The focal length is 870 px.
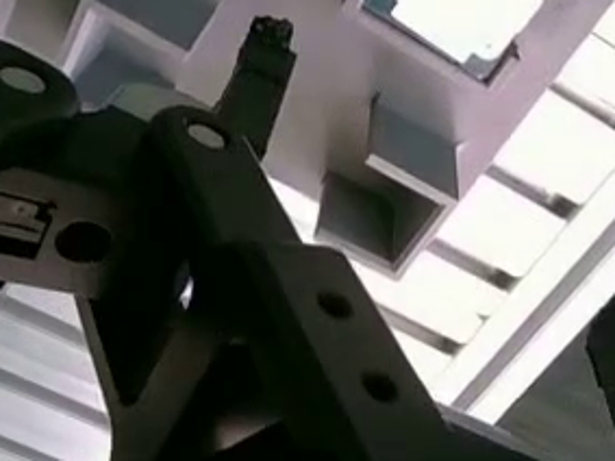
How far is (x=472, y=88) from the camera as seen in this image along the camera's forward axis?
11.45 inches

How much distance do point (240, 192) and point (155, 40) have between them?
162 millimetres

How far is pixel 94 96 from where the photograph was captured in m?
0.28

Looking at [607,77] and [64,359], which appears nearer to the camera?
[607,77]

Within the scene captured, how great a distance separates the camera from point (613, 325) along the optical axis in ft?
0.47

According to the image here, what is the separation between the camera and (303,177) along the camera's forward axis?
31.8 cm

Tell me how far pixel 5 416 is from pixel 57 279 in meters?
0.33

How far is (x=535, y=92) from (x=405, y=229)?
0.07 meters

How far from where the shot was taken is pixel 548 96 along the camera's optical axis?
0.971ft

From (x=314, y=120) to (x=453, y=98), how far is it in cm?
4.9

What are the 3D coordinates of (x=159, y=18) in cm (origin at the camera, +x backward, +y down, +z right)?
(-26.1, -6.3, -4.3)

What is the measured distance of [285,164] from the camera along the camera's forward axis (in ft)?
1.04

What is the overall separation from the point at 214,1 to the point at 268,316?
22.0cm

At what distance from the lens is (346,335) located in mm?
82

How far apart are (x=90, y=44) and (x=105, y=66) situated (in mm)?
25

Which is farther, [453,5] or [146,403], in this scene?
[453,5]

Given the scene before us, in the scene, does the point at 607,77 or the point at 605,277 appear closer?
the point at 607,77

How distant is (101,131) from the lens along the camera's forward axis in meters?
0.11

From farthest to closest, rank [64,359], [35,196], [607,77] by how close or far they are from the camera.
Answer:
[64,359] → [607,77] → [35,196]

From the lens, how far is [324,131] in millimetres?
306

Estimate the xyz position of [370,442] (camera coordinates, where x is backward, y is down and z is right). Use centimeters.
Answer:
(-7.1, 1.7, 0.5)

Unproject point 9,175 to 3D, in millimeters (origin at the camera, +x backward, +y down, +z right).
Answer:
(-97, -6, -32)

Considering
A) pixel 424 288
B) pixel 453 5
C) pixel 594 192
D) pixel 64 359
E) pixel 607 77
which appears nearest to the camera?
pixel 453 5
